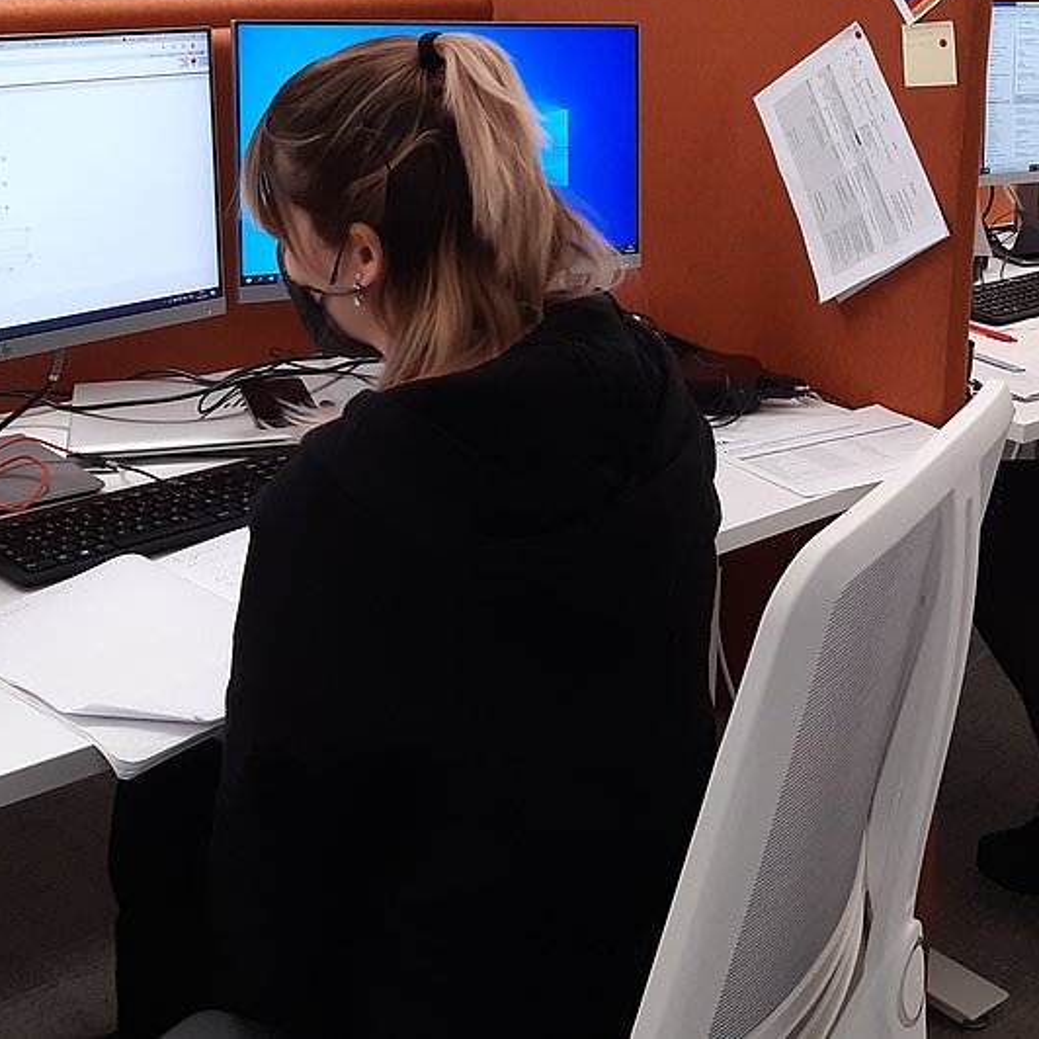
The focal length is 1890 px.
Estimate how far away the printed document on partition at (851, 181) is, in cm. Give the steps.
Edges: (799, 61), (889, 274)
Real span ≈ 26.9 cm
Apparent span = √((889 - 799)² + (274 - 61)²) = 231 px
Distance = focal length · real span / apparent span = 1890 · 26.9 / 231 = 220.1 cm
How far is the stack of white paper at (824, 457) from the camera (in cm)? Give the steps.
Edges: (715, 448), (933, 435)
Real span ≈ 24.0 cm
Apparent span = √((933 - 715)² + (448 - 435)²) = 218 px
Distance = focal length · real span / apparent span = 1890 · 24.0 / 218 = 208.1 cm
